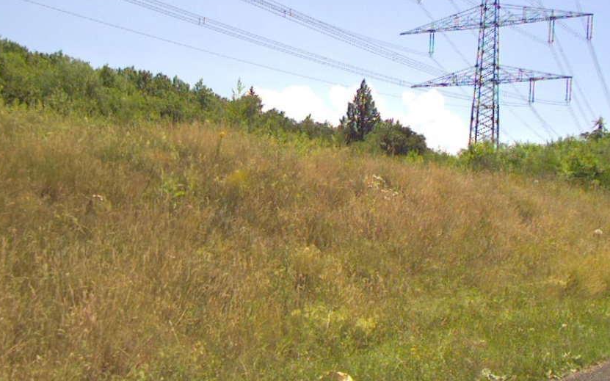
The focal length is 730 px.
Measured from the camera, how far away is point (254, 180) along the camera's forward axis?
35.2 feet

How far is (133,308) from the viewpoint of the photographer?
21.9 feet

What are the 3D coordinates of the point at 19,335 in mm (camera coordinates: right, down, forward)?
(-2354, 1149, 5722)

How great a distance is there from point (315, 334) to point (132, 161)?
3.73m

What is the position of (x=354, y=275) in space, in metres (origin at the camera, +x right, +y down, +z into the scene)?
(0.64, 1.10, 9.86)

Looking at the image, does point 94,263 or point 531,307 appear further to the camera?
point 531,307

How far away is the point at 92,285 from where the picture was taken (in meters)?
6.56

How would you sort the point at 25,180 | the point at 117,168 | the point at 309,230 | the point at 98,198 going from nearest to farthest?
the point at 25,180, the point at 98,198, the point at 117,168, the point at 309,230

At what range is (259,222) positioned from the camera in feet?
32.4

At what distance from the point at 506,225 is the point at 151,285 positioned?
1023 centimetres

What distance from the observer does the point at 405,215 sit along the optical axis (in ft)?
41.2

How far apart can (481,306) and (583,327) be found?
4.73 feet

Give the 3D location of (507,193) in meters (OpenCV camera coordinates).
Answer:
(4.69, 0.09, 17.99)

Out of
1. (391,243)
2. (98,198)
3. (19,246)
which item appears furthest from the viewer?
(391,243)

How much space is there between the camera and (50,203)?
302 inches

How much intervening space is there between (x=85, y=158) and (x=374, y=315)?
392cm

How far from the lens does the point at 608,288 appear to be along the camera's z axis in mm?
14283

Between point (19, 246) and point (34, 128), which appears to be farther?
point (34, 128)

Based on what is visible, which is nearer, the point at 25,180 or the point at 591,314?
the point at 25,180

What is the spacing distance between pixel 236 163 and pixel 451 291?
363 centimetres

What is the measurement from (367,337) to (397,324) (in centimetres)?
51

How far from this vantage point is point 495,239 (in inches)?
555

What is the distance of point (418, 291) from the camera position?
1066 cm
